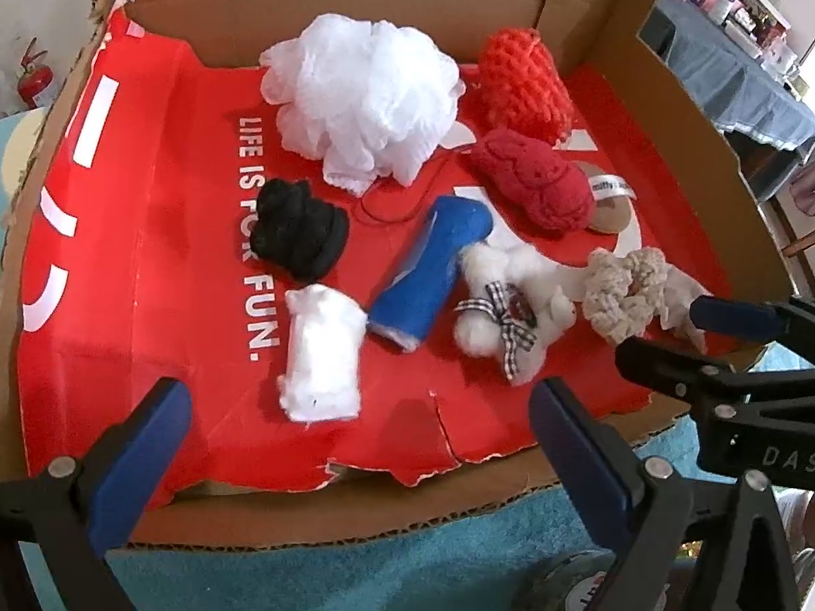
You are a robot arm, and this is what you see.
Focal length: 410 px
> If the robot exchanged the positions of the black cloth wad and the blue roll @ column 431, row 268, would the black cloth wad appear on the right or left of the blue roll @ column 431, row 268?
Right.
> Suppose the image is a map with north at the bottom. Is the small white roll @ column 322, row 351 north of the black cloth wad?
Yes.
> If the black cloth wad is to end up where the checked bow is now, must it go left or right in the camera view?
Right.
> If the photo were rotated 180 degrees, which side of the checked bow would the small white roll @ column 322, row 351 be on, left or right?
Right.
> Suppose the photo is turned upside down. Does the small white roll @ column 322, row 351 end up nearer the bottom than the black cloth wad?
No.
